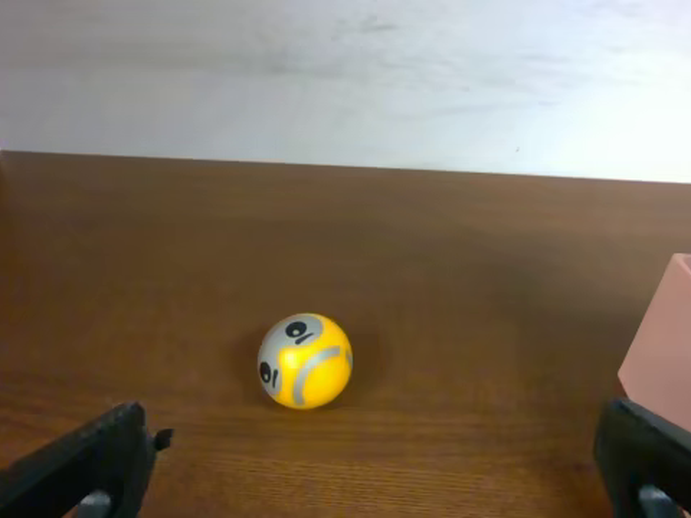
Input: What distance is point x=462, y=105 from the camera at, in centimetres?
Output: I'd say 56.4 centimeters.
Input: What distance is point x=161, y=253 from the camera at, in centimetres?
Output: I'd say 45.3 centimeters.
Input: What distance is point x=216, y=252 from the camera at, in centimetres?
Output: I'd say 45.4 centimeters.
